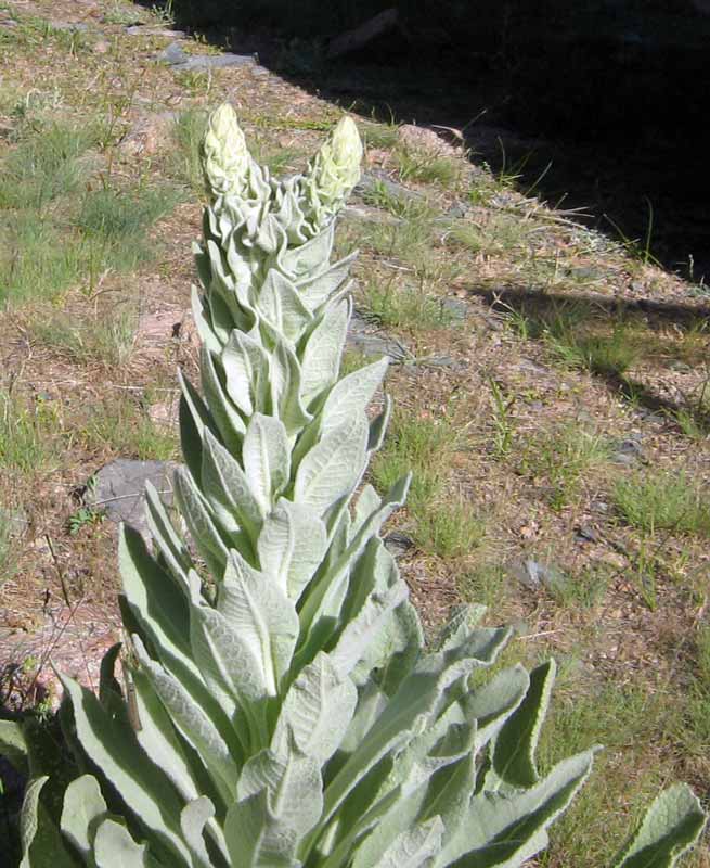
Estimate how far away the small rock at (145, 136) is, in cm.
628.9
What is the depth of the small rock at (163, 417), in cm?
387.3
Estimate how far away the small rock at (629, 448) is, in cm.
407.4
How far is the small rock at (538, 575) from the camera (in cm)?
335.2
